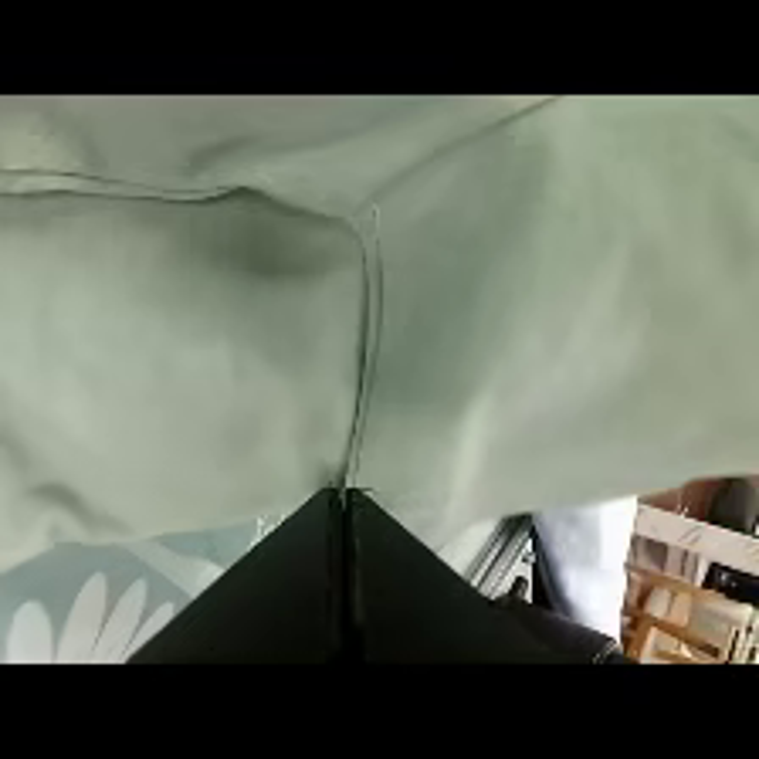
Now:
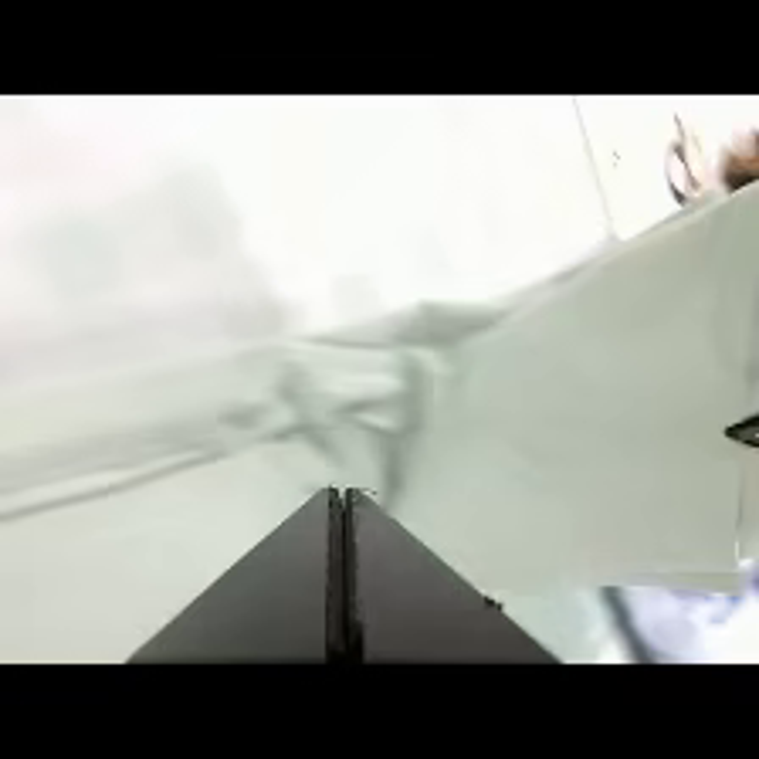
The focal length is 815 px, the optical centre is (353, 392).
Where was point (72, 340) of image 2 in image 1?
out of view
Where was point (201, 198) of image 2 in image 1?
out of view
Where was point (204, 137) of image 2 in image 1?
out of view
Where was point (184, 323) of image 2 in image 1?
out of view
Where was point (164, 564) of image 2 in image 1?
out of view
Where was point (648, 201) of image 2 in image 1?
out of view
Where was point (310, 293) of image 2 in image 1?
out of view
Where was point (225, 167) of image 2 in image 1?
out of view
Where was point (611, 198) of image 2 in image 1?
out of view
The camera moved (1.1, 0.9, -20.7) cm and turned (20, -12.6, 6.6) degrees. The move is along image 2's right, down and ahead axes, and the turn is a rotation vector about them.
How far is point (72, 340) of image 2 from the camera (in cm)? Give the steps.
Match in image 1: out of view, so can't triangulate
Depth by eye ≈ 34.0 cm
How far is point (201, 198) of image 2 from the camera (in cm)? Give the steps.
Match in image 1: out of view, so can't triangulate
Depth by eye ≈ 38.2 cm
